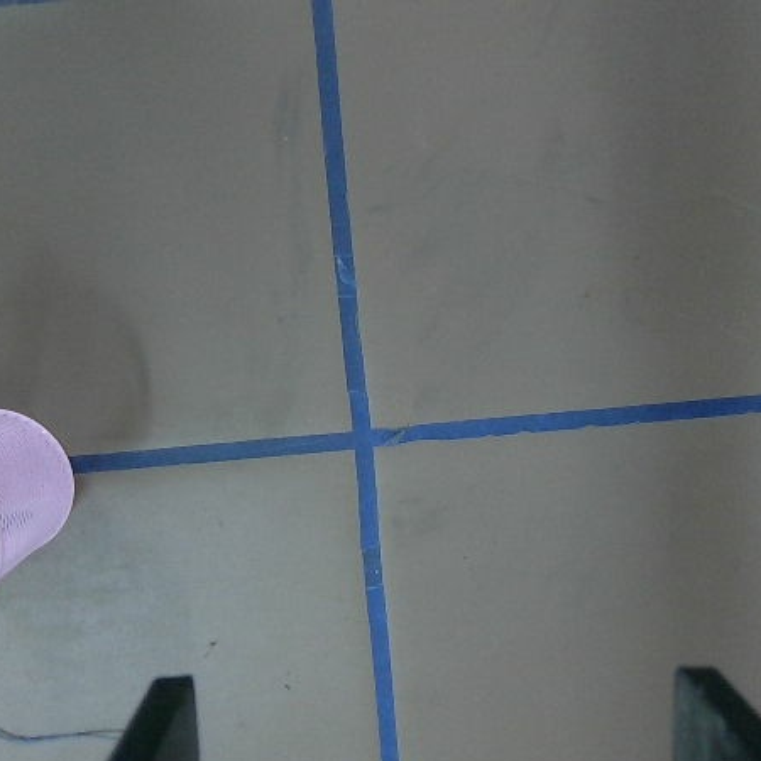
L/R offset to the cup seen at column 5, row 492 from the tips? Measure in cm. Answer in JSON. Use signs: + is left.
=> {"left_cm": 17.8}
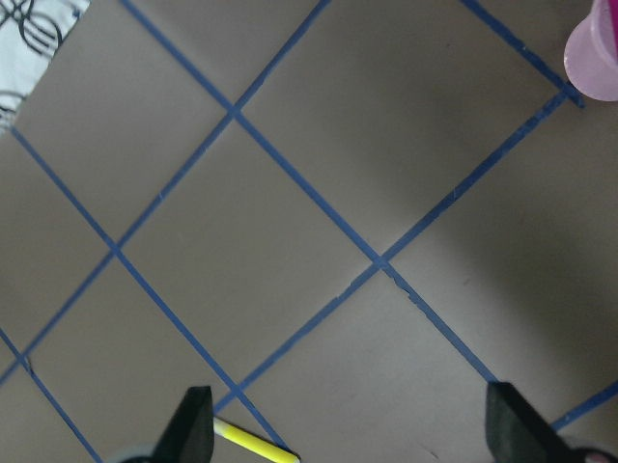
L/R offset to the cup seen at column 597, row 56 from the tips? Measure in cm. Answer in JSON. Use signs: + is left.
=> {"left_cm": -21.5}
